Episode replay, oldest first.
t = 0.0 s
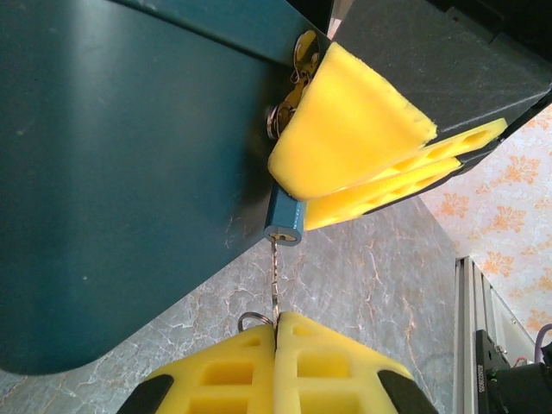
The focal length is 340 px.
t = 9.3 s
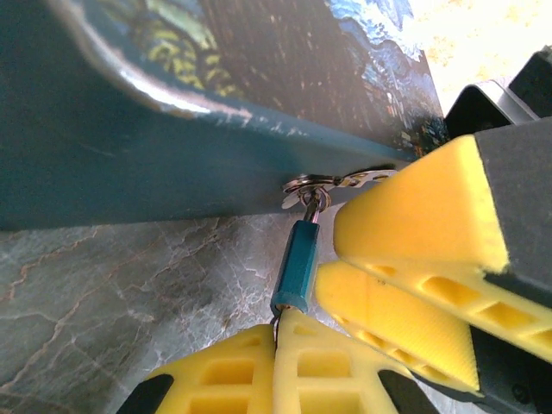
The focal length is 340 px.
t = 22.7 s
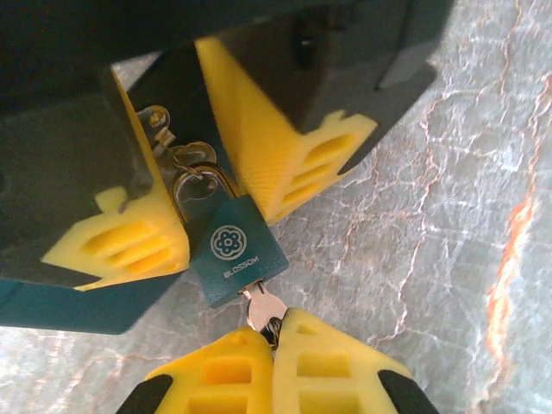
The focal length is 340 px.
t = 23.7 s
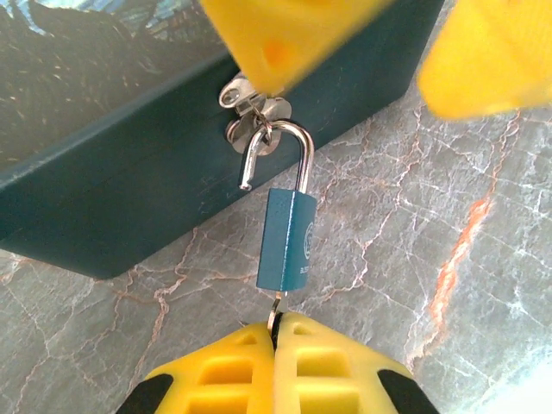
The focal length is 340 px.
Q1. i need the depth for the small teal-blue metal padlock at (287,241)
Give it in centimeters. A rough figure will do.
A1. ~8 centimetres

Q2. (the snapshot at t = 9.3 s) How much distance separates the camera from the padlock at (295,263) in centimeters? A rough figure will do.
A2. ~10 centimetres

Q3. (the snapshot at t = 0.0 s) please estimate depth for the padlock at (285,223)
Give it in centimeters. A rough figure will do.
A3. ~9 centimetres

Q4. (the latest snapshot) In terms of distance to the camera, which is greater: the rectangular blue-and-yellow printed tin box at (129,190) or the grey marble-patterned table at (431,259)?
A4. the grey marble-patterned table

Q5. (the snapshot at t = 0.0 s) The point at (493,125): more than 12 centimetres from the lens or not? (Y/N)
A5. N

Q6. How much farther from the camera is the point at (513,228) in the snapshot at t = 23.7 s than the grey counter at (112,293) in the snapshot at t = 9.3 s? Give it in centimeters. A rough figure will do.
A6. 3 centimetres

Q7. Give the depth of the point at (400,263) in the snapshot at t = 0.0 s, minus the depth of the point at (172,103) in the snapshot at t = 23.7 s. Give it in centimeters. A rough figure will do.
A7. 35 centimetres

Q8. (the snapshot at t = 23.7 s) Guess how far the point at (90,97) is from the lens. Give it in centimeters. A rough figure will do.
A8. ~8 centimetres

